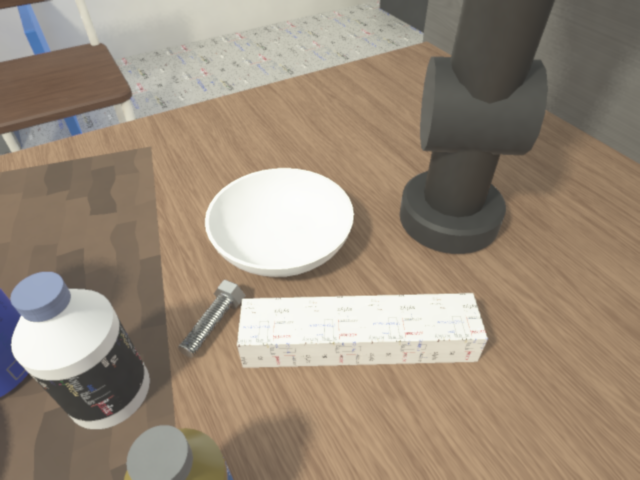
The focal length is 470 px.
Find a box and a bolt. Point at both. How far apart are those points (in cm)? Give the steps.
Box: at (360, 330), depth ~ 37.8 cm
Bolt: at (212, 317), depth ~ 41.2 cm
Gap in the image plane ~ 12.8 cm
Depth gap = 41.2 - 37.8 = 3.4 cm
Straight-line distance = sqrt(gap in the image plane**2 + depth gap**2) = sqrt(12.8**2 + 3.4**2) = 13.2 cm
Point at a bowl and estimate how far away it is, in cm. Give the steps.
Pixel: (279, 221)
Edge pixels: (205, 222), (352, 222)
Span in the image = 352 - 205 = 147 px
Physical span ~ 14.7 cm
Distance = focal length * physical span / span in the image = 470 * 14.7 / 147 = 47.0 cm
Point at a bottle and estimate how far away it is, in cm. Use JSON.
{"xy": [78, 351], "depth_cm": 30.0}
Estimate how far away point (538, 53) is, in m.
0.660
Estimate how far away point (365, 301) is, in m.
0.399
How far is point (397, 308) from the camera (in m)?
0.393
